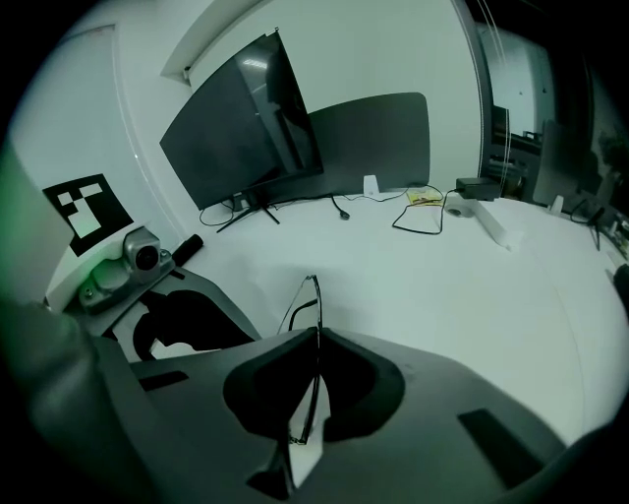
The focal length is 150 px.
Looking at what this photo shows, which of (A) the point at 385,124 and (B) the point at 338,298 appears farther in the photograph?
(A) the point at 385,124

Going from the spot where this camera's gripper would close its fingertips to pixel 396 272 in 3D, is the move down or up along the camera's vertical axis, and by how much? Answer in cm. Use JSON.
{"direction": "up", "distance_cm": 2.6}

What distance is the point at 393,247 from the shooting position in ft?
0.741

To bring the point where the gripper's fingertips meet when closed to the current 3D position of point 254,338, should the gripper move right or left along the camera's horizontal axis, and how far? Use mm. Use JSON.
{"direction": "left", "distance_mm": 47}

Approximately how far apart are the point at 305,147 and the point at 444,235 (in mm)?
348

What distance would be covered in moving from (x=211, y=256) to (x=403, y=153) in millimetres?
601

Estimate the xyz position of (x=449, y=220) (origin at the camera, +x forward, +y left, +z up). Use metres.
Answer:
(0.239, -0.269, 0.065)

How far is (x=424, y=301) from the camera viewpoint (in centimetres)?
14.5

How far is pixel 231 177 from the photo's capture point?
42.1 centimetres

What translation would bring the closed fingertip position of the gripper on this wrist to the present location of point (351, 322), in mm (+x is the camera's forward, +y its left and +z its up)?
(48, -45, -25)

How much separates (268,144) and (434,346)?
487 mm

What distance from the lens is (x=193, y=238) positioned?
456 millimetres

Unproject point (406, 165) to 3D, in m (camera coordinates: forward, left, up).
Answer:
(0.323, -0.234, 0.226)

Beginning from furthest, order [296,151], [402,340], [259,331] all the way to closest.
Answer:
[296,151] > [259,331] > [402,340]

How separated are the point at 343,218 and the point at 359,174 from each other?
157mm

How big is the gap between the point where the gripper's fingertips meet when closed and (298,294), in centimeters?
10.1

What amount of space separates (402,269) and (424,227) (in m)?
0.120

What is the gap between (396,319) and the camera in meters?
0.141

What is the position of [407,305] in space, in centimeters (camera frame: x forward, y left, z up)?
(14.9, -10.3, -6.1)

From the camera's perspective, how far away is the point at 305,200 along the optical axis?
51.8 cm

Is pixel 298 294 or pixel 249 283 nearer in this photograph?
pixel 298 294

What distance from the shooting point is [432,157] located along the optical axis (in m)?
0.287

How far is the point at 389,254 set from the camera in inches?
8.56

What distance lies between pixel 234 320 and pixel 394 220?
0.312m

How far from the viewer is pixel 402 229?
0.835 feet

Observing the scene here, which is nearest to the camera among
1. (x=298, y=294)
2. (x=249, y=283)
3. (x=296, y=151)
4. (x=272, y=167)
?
(x=298, y=294)
